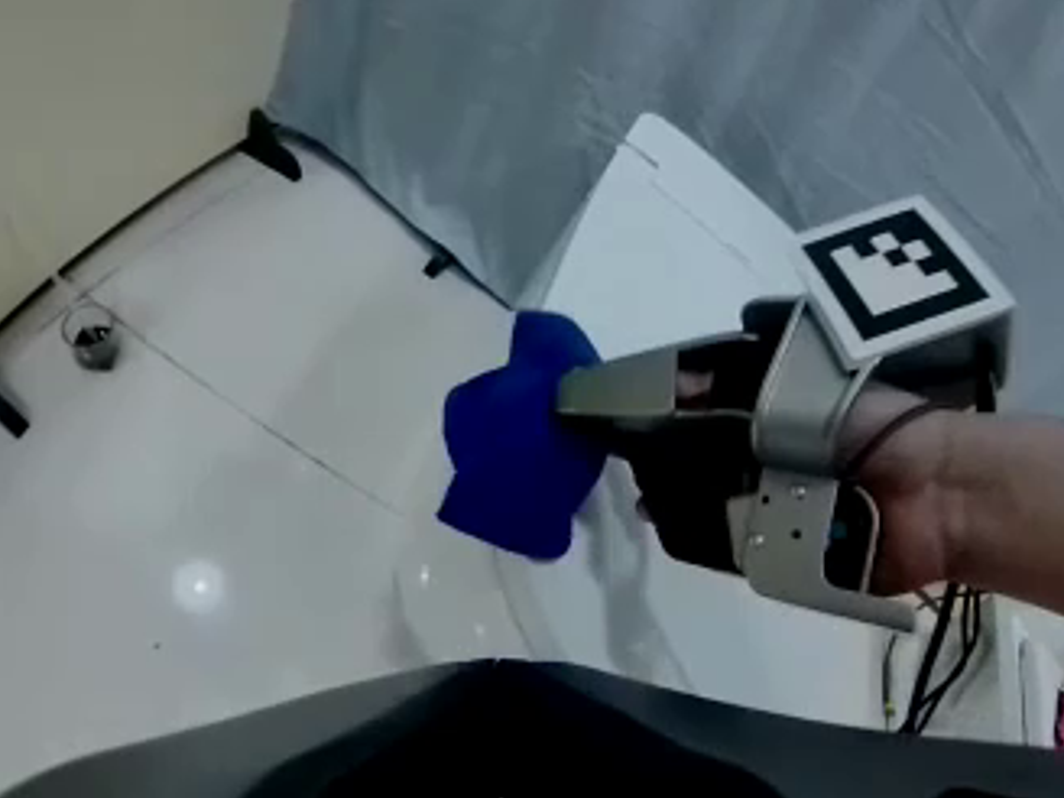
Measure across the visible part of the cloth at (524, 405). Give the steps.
Physical size ≈ 13.5 cm
Edges: (520, 552), (527, 312)
Size in pixels = √((527 − 520)² + (552 − 312)²) = 240 px
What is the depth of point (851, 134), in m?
0.574
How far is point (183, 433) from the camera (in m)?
0.598
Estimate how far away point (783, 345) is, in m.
0.168
